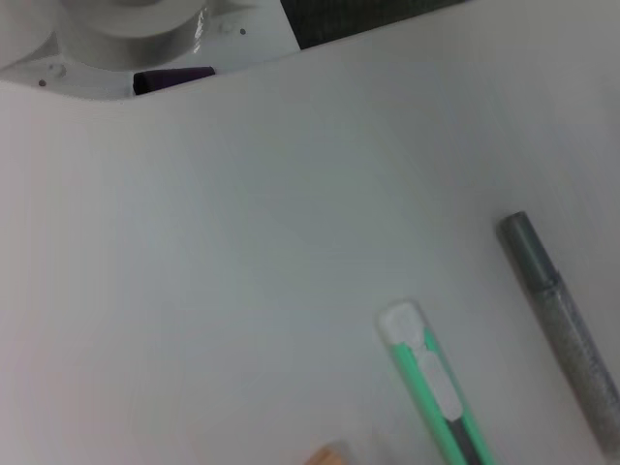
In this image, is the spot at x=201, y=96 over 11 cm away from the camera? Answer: Yep.
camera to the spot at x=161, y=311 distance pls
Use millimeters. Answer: The camera is 208 mm from the spot at x=161, y=311.
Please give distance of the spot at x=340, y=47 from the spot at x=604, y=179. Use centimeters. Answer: It comes to 14.0 cm.
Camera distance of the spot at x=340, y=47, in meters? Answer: Around 0.247 m.
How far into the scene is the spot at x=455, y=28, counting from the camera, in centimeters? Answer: Looks like 26.7 cm.
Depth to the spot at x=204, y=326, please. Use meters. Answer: It's roughly 0.212 m from the lens.
